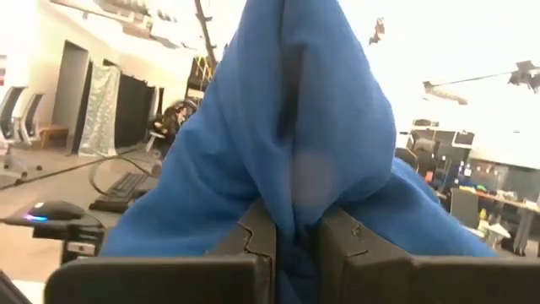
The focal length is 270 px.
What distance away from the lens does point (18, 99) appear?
2922mm

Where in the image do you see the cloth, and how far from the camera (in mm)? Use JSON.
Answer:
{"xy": [295, 203], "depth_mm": 82}

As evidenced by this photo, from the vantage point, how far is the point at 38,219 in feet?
2.28

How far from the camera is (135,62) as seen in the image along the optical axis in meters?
4.86

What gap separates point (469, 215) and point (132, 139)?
16.682 feet

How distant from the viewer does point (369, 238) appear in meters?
0.07

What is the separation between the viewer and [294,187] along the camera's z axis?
0.269 ft

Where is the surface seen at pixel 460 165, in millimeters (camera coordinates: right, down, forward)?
(3090, 189, 4328)

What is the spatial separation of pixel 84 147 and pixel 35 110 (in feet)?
4.66

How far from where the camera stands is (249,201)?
94 mm

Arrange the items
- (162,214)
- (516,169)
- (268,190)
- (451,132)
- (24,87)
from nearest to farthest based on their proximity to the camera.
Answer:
(268,190)
(162,214)
(24,87)
(516,169)
(451,132)

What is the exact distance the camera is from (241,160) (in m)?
0.09

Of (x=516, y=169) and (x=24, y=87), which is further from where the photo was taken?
(x=516, y=169)

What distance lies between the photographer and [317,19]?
0.254 ft

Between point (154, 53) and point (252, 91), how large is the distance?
551.0 centimetres

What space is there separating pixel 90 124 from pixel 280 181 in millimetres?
5312

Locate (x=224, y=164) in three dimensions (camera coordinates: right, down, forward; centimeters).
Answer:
(-1.5, 0.4, 9.3)

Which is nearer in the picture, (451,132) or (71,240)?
(71,240)
